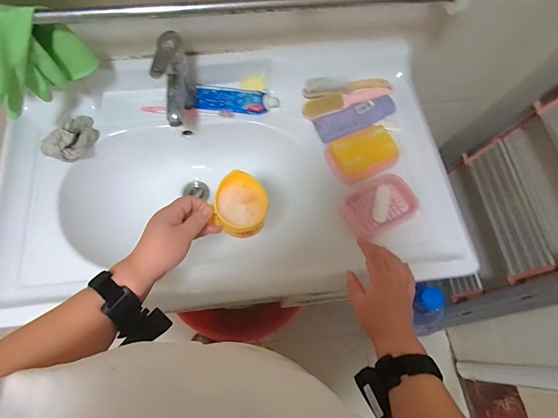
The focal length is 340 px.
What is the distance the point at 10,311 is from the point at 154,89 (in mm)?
486

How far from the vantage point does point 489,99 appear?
36.29 inches

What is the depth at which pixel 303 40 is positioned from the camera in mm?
671

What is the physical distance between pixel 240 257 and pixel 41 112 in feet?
1.572

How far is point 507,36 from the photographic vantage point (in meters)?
0.825

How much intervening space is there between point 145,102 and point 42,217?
30.5cm

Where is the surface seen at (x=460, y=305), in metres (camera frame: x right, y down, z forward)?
(0.529, 0.285, 1.054)

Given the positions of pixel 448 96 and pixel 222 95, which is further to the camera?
pixel 448 96

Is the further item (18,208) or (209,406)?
(18,208)

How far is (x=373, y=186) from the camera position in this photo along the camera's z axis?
24.98 inches

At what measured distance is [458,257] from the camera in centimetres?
57.8

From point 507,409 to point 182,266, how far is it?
1271mm

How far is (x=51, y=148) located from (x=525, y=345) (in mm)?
1208

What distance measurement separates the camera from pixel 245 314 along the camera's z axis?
3.511 feet

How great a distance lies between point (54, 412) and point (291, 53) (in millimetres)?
667

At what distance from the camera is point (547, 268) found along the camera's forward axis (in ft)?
2.528

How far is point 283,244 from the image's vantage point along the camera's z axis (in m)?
0.616

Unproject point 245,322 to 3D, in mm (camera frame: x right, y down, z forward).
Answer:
(-107, 354, 1071)

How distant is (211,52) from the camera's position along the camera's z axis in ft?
2.176

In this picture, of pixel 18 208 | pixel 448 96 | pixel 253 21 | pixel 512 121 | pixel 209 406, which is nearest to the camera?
pixel 209 406

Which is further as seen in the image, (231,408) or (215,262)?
(215,262)

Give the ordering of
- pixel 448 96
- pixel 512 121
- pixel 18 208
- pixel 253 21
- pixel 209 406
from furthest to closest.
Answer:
pixel 448 96 → pixel 512 121 → pixel 253 21 → pixel 18 208 → pixel 209 406

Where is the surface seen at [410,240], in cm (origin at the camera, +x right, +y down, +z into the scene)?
(22.3, 5.4, 60.9)
